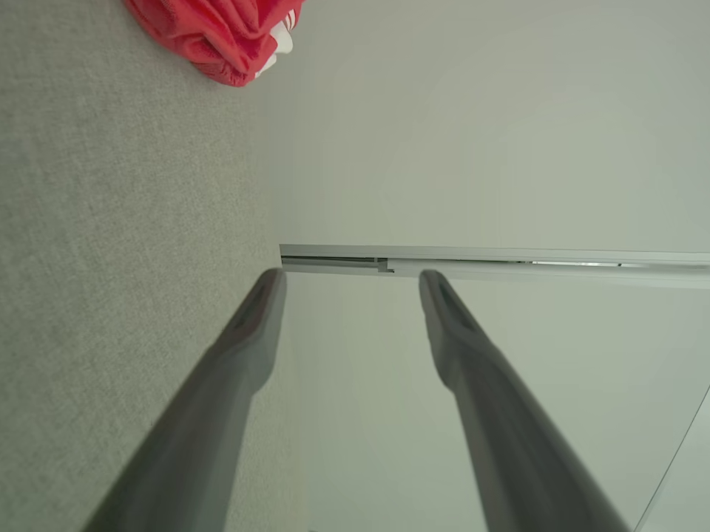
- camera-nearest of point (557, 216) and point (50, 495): point (50, 495)
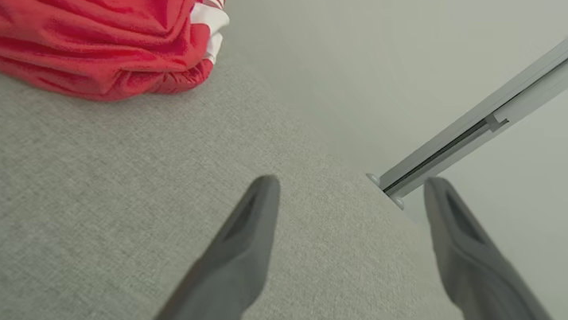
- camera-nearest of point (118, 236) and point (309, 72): point (118, 236)
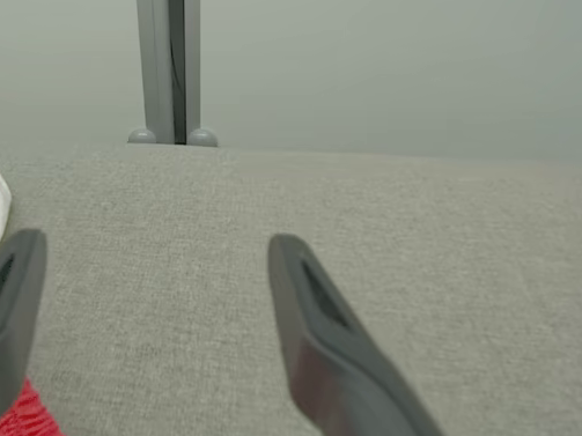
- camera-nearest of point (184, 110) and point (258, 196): point (258, 196)
